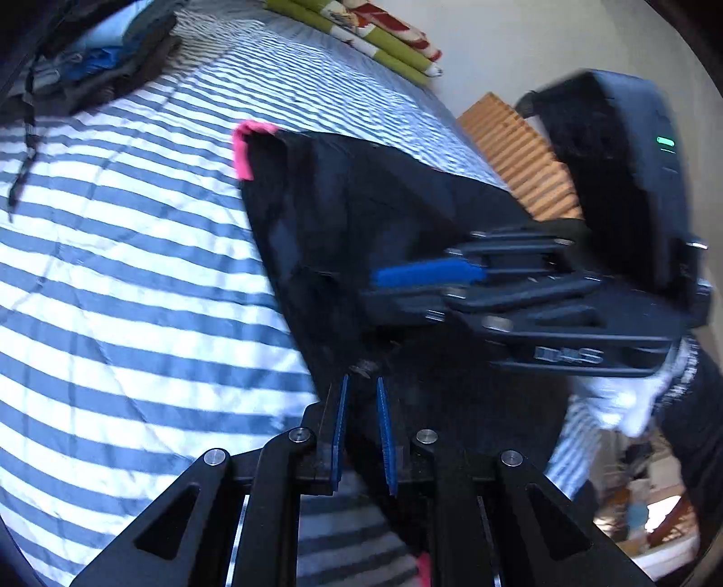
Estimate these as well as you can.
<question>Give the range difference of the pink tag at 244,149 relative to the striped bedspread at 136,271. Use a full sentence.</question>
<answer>The depth offset of the pink tag at 244,149 relative to the striped bedspread at 136,271 is 63 mm.</answer>
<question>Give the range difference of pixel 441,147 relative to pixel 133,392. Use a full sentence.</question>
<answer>The depth offset of pixel 441,147 relative to pixel 133,392 is 481 mm.</answer>
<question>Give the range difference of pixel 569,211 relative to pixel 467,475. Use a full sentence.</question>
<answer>The depth offset of pixel 569,211 relative to pixel 467,475 is 705 mm.</answer>
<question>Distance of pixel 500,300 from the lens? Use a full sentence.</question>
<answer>From the viewpoint of this photo, pixel 500,300 is 100 mm away.</answer>
